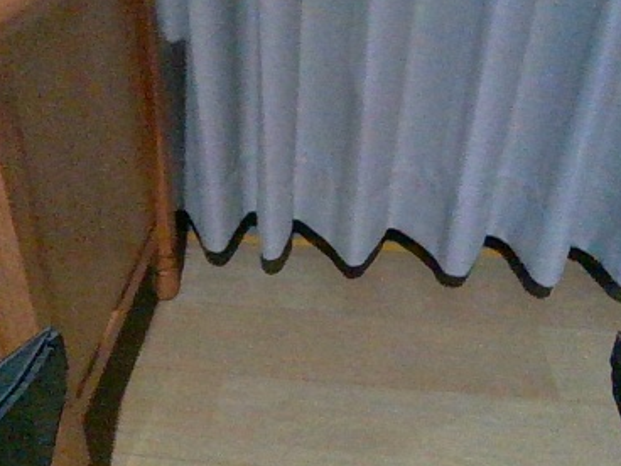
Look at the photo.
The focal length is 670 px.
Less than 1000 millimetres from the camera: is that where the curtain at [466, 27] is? Yes.
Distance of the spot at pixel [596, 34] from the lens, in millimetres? 783 millimetres.
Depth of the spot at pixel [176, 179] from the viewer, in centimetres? 93.2 centimetres.
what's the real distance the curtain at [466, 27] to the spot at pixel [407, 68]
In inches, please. 3.3 inches.
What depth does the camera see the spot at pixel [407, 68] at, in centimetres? 83.8 centimetres.
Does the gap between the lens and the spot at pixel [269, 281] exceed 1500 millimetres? No.
